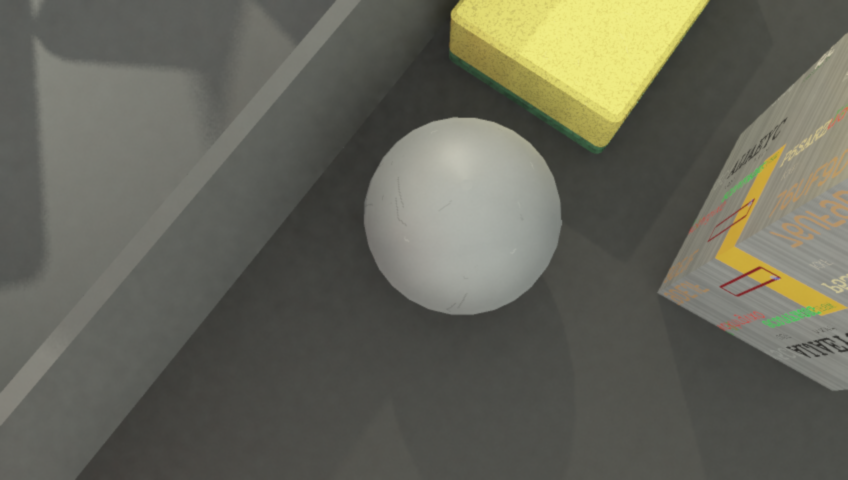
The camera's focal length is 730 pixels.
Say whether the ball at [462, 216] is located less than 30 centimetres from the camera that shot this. yep
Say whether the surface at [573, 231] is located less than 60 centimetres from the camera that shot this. yep
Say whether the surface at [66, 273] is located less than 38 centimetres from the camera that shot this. yep
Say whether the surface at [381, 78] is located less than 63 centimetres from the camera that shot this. yep
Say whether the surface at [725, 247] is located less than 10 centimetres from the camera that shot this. nope
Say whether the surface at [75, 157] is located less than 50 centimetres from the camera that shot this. yep
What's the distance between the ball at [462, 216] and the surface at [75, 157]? 16.8 centimetres
